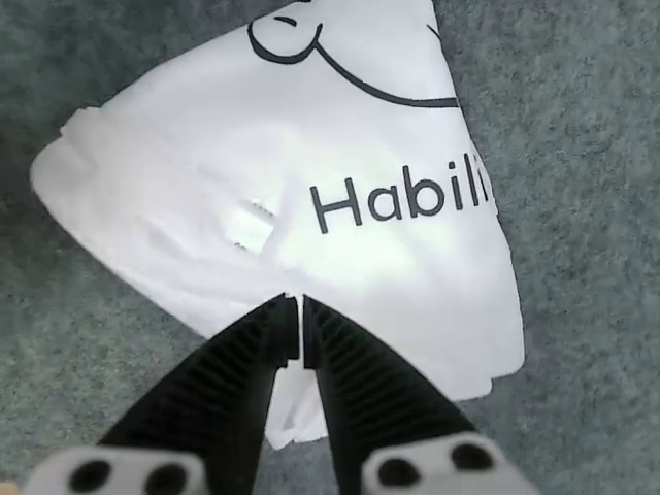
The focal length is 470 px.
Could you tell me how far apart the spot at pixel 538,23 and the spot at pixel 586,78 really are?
3.2 centimetres
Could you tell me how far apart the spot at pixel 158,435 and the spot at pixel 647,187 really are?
22.9 centimetres
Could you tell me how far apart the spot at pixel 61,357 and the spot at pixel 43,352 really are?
0.8 centimetres
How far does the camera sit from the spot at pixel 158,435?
8.1 centimetres
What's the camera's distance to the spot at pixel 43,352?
21.4 centimetres
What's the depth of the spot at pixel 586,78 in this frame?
19.7 centimetres
